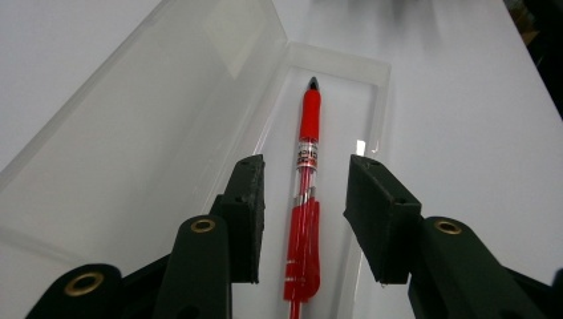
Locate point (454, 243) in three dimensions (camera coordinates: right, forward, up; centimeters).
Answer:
(3.8, 6.2, -1.8)

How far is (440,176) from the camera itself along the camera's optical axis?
0.171m

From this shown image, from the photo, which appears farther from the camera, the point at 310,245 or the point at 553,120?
the point at 553,120

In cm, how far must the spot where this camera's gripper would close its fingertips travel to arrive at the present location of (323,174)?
5.9

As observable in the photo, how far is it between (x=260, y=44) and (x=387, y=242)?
0.485 ft

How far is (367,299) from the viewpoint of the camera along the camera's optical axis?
0.136m

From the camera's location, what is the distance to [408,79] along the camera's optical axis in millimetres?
212

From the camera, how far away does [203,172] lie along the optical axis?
15.1 centimetres

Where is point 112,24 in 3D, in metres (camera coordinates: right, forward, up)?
(-0.143, 0.241, 0.114)

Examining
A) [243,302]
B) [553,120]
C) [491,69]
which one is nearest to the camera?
[243,302]

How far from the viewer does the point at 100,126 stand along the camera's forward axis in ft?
0.313

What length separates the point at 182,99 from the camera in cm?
12.7

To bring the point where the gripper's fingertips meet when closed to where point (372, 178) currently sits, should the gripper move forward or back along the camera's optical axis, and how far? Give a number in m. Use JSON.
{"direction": "back", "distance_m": 0.030}

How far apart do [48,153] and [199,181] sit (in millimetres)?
72

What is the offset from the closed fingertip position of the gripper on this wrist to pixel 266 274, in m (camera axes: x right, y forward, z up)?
(-0.017, 0.028, -0.049)

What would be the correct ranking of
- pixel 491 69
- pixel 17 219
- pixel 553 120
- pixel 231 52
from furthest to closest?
pixel 491 69
pixel 553 120
pixel 231 52
pixel 17 219

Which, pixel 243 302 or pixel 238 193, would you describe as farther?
pixel 243 302

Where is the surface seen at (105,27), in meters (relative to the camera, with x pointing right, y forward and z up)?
(-0.147, 0.239, 0.111)

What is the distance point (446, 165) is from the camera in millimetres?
175

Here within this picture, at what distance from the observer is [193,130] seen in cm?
13.6

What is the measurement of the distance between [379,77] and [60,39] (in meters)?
0.252

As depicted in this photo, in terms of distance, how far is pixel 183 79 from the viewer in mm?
126

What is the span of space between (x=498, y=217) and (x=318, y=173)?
10.2 centimetres

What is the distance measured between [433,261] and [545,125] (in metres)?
0.200

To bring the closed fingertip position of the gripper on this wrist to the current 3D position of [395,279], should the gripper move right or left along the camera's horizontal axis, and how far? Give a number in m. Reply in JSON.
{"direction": "right", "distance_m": 0.021}

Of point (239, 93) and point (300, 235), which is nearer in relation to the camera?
point (300, 235)

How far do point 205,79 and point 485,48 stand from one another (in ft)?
0.751
